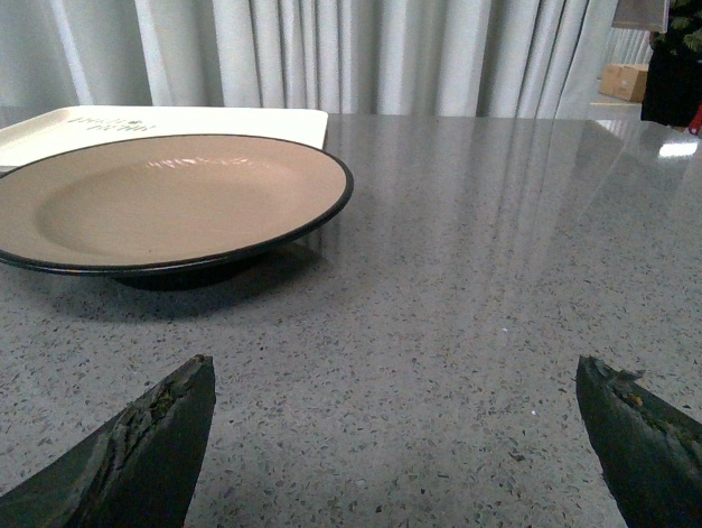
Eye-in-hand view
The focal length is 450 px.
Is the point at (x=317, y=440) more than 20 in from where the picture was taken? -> No
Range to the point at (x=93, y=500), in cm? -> 6.0 cm.
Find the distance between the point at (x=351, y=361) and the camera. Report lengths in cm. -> Estimated at 21.0 cm.
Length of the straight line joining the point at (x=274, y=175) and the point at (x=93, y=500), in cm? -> Looks like 29.6 cm.
